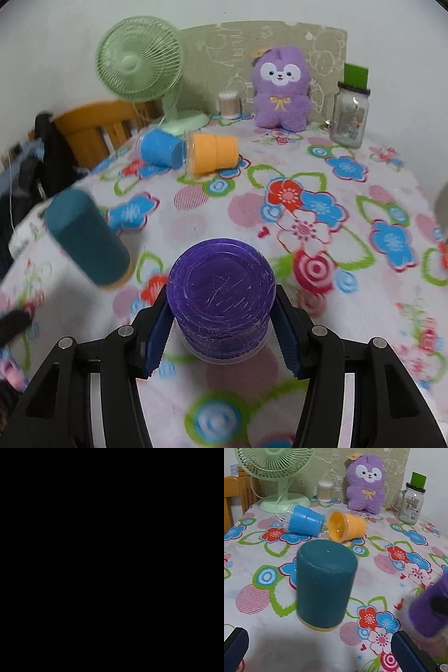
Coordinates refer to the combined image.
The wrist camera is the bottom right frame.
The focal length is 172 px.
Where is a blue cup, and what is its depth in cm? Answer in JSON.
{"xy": [304, 521], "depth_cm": 35.9}
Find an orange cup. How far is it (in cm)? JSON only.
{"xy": [345, 526], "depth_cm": 34.0}
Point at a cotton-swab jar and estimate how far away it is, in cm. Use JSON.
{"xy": [324, 491], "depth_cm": 55.7}
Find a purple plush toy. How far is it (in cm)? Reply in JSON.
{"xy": [366, 486], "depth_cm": 48.4}
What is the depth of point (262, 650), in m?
0.194
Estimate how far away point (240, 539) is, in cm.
37.4
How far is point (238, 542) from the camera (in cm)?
36.3
